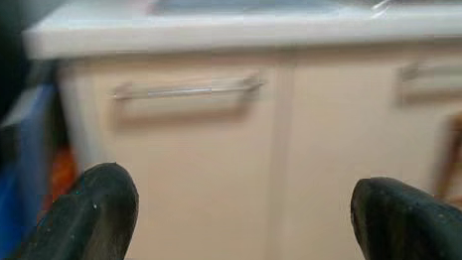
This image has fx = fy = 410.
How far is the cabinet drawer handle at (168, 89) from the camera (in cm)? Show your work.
Actual span ≈ 20.9 cm
Edge pixels: (112, 94), (265, 83)
Span in the image = √((265 - 112)² + (94 - 83)²) = 153 px
Depth = focal length · actual span / span in the image = 410 · 20.9 / 153 = 56.0 cm
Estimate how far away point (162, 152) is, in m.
0.587
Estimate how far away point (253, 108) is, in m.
0.584
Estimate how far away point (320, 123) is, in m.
0.614
